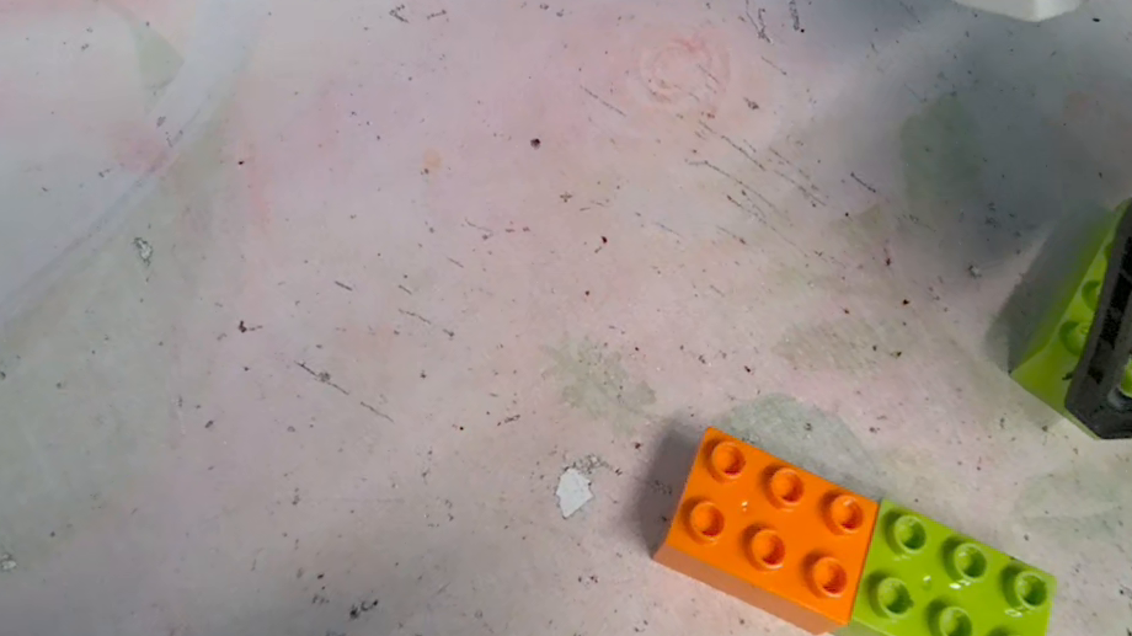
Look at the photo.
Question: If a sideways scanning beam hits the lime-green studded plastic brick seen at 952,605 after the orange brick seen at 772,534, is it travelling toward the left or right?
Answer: right

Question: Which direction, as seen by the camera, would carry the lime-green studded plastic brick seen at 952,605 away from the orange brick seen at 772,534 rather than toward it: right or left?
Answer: right

